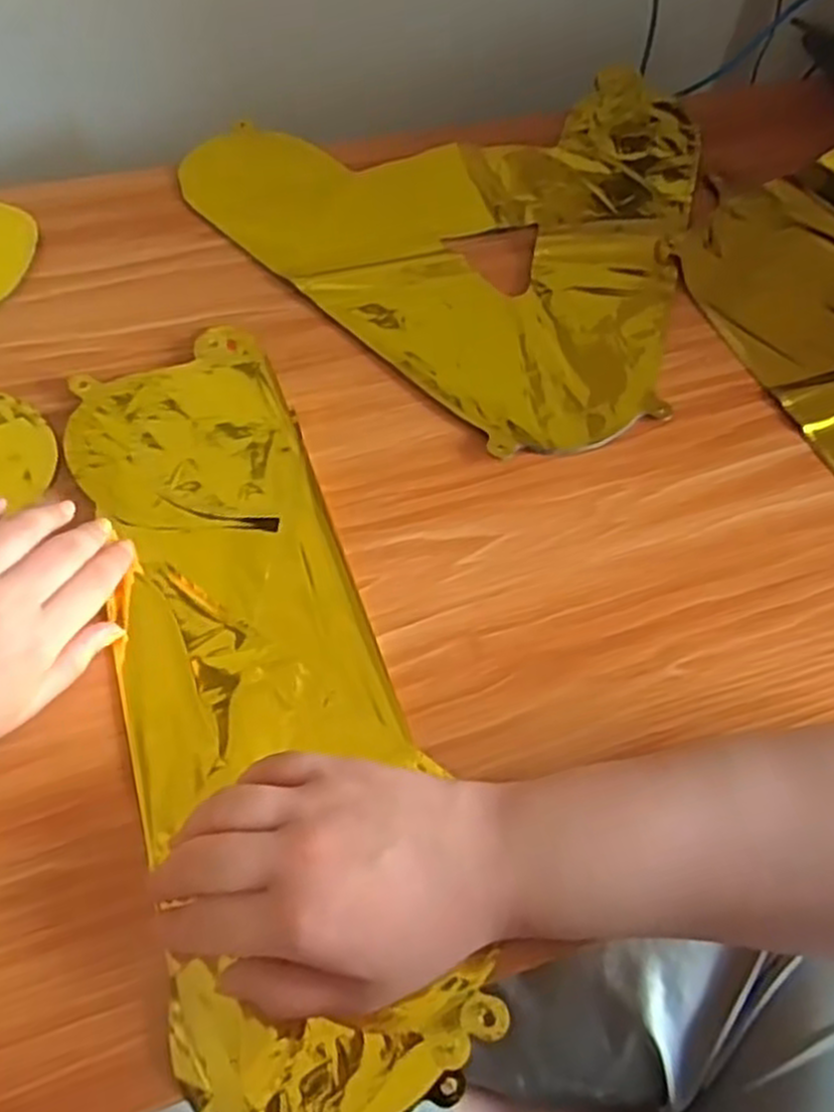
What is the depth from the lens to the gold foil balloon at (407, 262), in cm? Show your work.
Opposite edges: (178, 188), (696, 188)
Real size across the view ≈ 38.0 cm
Apparent size = 696 − 178 = 518 px
Focal length ≈ 800 px
Depth = focal length × real size / apparent size = 800 × 38.0 / 518 = 58.7 cm
